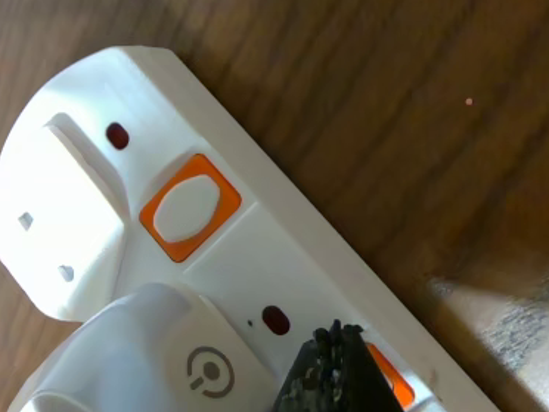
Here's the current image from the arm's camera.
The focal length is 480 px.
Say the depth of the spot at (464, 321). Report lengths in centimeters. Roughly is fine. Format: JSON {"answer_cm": 11}
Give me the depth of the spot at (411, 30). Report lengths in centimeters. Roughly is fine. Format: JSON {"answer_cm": 10}
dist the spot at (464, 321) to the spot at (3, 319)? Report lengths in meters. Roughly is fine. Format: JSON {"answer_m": 0.19}
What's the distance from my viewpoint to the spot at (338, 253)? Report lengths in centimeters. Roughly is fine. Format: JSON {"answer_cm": 11}
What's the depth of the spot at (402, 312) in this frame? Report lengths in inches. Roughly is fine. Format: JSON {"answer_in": 4}
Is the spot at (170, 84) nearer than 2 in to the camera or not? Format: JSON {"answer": false}
